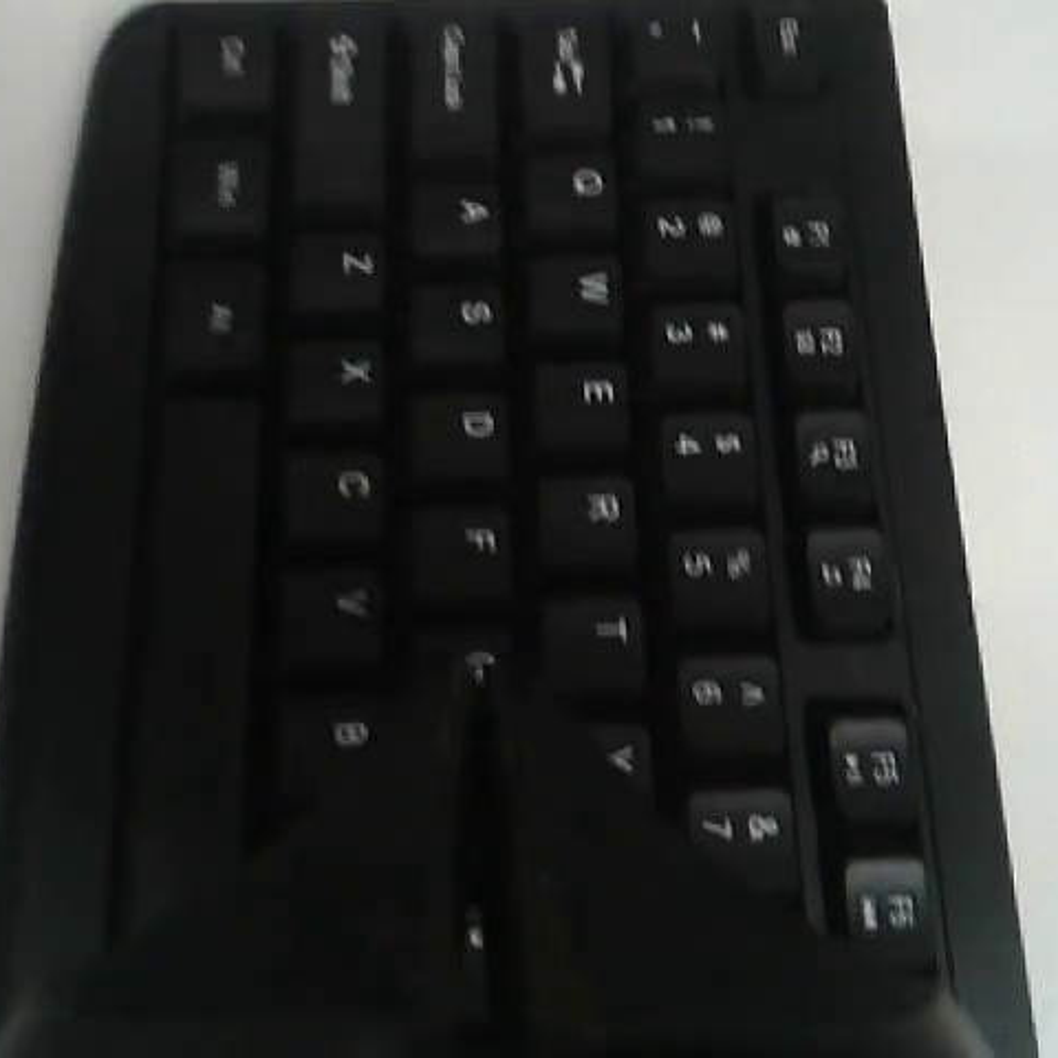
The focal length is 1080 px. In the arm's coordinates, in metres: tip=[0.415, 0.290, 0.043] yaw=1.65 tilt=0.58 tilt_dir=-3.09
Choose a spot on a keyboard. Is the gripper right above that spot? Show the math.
Keyboard: at (470, 316)
Going straight down, the gripper lands at: (466, 774)
Error right in the image ≈ -0.001 m
Error up in the image ≈ 0.069 m
Image right, in the arm's axes = (cos(yaw), sin(yaw)) = (cos(1.65), sin(1.65)) = (-0.079, 0.997)
Image up, in the arm's axes = (-sin(yaw), cos(yaw)) = (-0.997, -0.079)
Move = error right × image right + error up × image up = -0.001 × (-0.079, 0.997) + 0.069 × (-0.997, -0.079) = (-0.069, -0.006) m
New position = tip + move = (0.415, 0.290) + (-0.069, -0.006) = (0.346, 0.284) m
Distance to move = √((-0.069)² + (-0.006)²) = 0.069 m
Lined up (within 0.02 m)? 0.069 ≥ 0.02, so no
